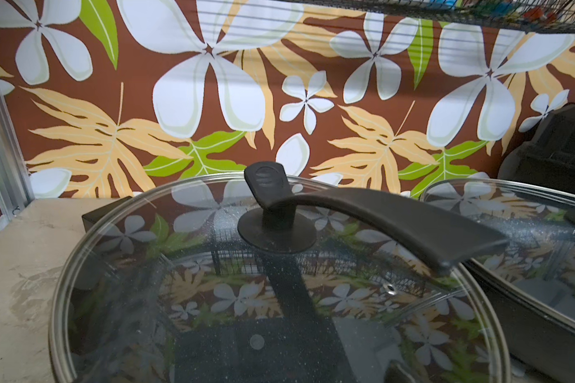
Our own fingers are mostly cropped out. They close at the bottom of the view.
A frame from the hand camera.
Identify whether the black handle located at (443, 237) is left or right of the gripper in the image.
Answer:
right
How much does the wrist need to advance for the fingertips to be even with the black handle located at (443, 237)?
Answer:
0.024 m
